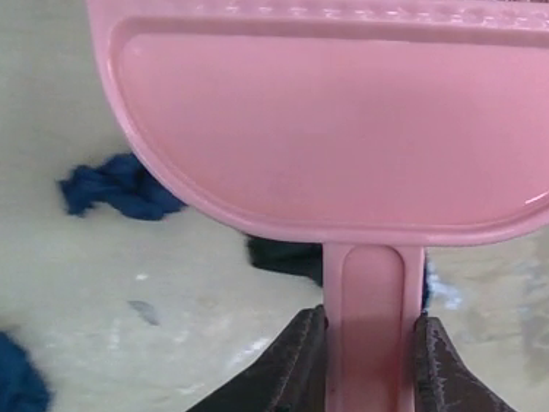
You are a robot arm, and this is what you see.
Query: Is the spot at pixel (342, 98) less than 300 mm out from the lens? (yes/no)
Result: Yes
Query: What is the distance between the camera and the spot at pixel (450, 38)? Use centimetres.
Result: Somewhere near 12.3 cm.
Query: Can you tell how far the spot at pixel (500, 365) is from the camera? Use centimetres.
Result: Maybe 35.8 cm.
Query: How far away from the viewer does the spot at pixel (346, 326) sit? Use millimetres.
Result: About 141 mm from the camera.
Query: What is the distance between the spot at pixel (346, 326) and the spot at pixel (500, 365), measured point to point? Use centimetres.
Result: 25.7 cm or so.
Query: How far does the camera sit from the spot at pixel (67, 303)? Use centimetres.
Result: 26.2 cm.
